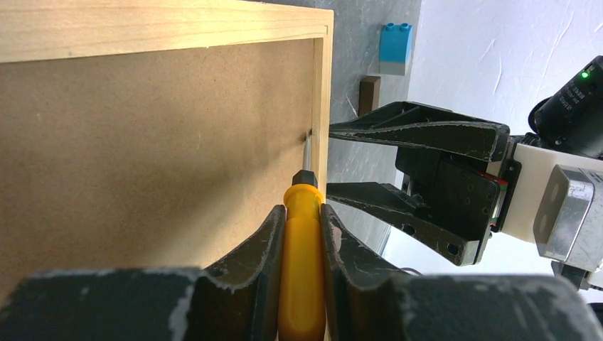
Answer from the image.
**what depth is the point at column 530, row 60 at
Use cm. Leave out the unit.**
55.1

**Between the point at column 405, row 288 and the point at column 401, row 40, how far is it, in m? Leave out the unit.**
0.368

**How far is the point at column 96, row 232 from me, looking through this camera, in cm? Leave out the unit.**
8.9

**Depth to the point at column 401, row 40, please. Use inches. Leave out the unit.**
13.7

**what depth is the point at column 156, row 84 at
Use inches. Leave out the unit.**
3.8

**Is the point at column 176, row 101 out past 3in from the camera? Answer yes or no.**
Yes

